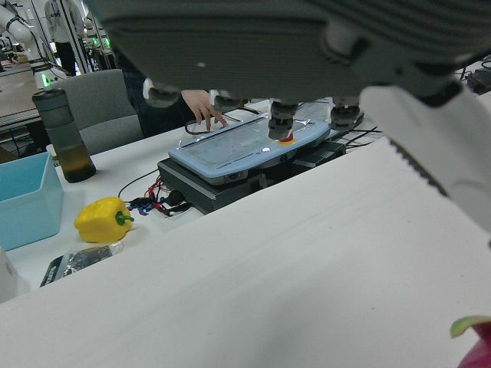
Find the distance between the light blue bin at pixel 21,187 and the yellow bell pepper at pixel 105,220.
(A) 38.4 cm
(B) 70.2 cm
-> (A) 38.4 cm
